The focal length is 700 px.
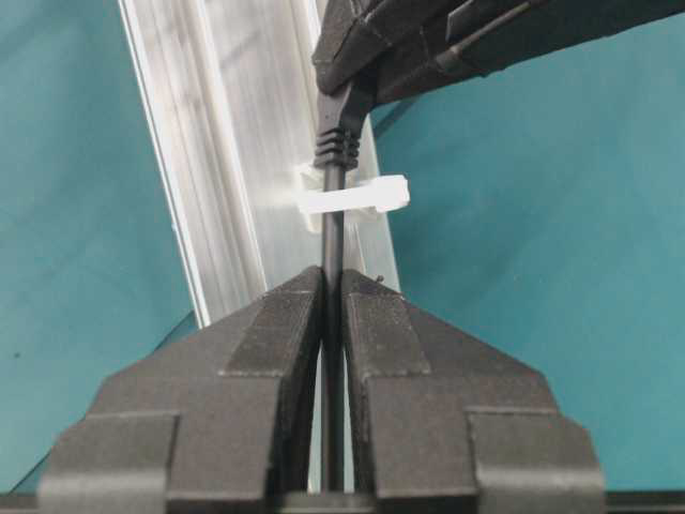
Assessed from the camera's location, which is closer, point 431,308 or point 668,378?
point 431,308

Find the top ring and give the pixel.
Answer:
[364, 196]

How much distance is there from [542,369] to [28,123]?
0.200m

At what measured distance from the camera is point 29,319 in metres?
0.202

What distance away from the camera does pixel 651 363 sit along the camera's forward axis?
288 mm

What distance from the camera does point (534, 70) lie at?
251 mm

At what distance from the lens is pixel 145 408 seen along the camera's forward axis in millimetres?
84

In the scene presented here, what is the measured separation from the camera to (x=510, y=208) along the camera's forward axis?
0.841ft

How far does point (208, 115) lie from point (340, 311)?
81 mm

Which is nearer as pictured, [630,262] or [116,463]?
[116,463]

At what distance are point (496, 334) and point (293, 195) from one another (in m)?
0.105

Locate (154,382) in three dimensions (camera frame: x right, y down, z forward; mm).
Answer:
(-24, 15, 91)

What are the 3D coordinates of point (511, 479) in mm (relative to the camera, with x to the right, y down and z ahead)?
(19, 24, 78)

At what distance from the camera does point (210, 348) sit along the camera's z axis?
0.341 feet

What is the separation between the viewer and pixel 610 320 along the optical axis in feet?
0.914

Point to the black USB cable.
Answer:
(333,230)

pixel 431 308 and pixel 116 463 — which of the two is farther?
pixel 431 308

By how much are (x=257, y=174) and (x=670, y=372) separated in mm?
201

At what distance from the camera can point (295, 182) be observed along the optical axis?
202 mm
